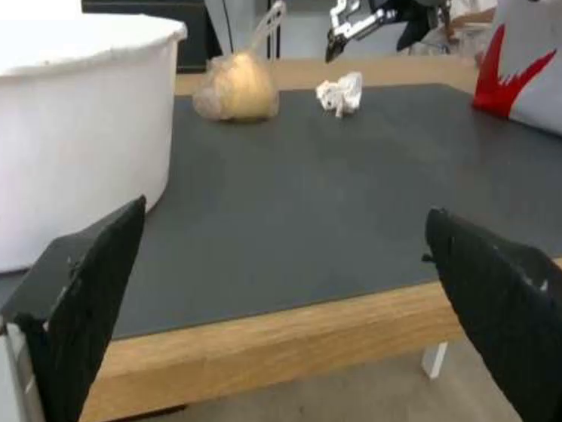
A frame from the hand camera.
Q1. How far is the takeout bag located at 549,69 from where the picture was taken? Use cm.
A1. 38.9 centimeters

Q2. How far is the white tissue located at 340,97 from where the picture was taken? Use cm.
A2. 46.2 centimeters

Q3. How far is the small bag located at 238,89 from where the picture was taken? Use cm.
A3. 41.7 centimeters

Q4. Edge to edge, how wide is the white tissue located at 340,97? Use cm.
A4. 5.2 centimeters

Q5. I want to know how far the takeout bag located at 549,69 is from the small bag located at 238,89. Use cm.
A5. 33.7 centimeters

